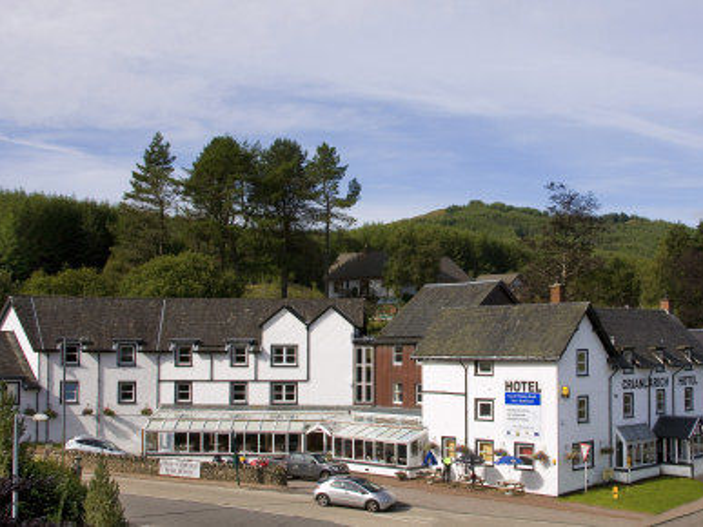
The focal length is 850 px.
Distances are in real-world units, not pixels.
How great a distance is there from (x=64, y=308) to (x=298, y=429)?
55.8 ft

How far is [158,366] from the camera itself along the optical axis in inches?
2095

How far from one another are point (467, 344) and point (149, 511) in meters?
17.2

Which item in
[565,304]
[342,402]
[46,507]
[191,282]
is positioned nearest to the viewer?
[46,507]

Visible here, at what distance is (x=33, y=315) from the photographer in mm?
53538

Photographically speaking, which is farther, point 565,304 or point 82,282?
point 82,282

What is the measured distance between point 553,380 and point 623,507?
21.2ft

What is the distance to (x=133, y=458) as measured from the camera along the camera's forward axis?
45.6 metres

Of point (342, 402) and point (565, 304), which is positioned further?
point (342, 402)

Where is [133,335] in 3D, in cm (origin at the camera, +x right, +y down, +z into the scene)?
(-1330, 441, 5378)

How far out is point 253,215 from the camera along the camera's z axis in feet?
249

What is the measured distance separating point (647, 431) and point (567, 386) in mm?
7667

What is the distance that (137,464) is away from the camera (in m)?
45.1

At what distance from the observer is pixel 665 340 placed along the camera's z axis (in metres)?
48.2

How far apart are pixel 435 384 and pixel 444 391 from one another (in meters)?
0.77

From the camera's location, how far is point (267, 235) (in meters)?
75.0

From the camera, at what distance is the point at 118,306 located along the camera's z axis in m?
55.2

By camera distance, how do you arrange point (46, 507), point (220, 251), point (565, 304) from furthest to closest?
point (220, 251)
point (565, 304)
point (46, 507)

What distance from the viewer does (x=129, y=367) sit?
174ft

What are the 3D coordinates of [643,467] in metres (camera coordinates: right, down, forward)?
(15.25, 10.69, 43.33)

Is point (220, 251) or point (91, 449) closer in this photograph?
point (91, 449)

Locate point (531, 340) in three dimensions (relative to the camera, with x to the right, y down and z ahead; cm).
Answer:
(879, 378, 4108)

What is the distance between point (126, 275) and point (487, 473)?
40769mm
